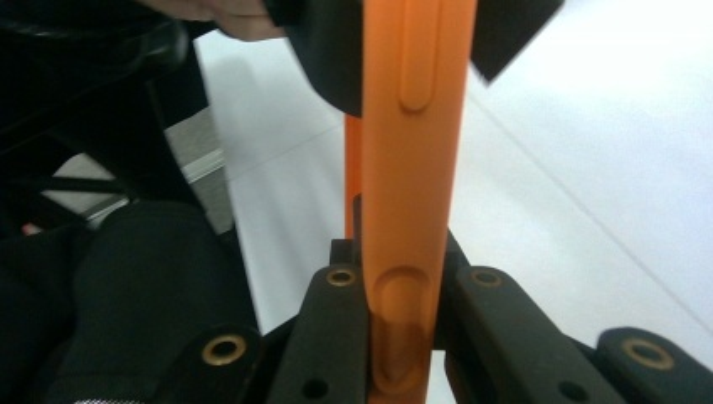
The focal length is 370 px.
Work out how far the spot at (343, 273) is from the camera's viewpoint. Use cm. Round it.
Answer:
8 centimeters
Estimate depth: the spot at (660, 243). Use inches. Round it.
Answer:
7 inches
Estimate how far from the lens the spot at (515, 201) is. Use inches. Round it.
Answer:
9 inches
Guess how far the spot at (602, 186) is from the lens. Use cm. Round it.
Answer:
21 centimeters
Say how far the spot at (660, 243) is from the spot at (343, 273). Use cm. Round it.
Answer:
19 centimeters
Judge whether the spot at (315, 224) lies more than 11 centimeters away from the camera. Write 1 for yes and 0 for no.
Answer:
1
